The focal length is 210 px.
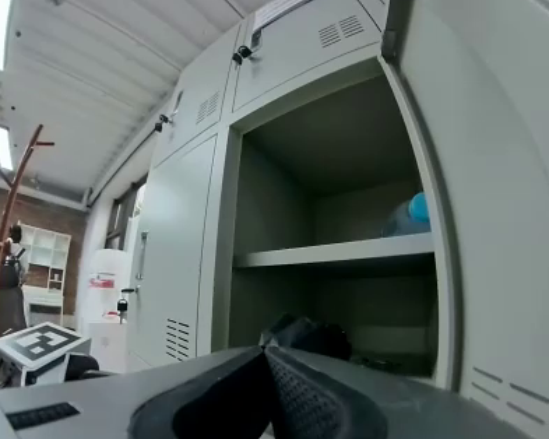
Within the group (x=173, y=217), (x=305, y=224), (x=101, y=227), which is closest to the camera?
(x=173, y=217)

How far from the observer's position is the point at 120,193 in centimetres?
332.2

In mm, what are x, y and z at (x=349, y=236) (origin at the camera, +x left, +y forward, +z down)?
(-211, 573, 47)

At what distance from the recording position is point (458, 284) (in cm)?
12.3

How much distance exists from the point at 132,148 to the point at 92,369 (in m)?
3.010

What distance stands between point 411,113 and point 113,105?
2885mm

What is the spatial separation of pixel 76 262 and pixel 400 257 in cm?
526.5

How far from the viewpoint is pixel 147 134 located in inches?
84.74

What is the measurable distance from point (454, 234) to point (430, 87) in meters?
0.127

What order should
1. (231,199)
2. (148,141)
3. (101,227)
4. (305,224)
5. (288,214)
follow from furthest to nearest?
(101,227)
(148,141)
(305,224)
(288,214)
(231,199)

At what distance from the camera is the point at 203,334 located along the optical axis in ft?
0.790

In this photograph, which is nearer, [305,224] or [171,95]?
[305,224]

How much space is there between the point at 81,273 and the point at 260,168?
473.9 centimetres

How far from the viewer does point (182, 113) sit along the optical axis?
50.0 cm

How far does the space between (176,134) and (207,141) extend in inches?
6.65

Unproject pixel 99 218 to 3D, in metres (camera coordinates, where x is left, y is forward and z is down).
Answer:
(3.201, 3.202, -0.083)

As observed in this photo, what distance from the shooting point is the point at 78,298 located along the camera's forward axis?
3008 mm

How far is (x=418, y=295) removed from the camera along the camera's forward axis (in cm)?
43.3

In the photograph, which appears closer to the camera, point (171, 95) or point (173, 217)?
point (173, 217)

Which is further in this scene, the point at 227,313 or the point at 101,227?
the point at 101,227

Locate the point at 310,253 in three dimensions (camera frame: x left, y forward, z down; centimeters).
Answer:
(-4.5, 25.6, 4.2)

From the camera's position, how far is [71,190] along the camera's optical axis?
345.7 centimetres

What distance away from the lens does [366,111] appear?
11.79 inches
